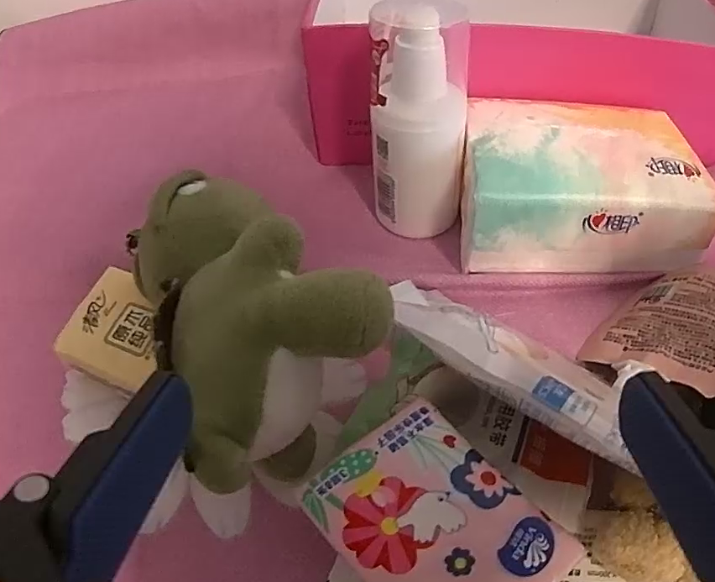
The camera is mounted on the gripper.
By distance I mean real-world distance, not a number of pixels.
> How far off is the spot at pixel 409,484 from the spot at pixel 187,485?
9.6 cm
> The spot at pixel 529,175 is how far from the camera?
20.8 cm
> I want to know how far the spot at pixel 409,484 is from the camera.
14.4 cm
> From this vantage point, how far off is the spot at pixel 606,13?
35.9 cm
> Estimate depth: the spot at pixel 187,485.
18.8 cm
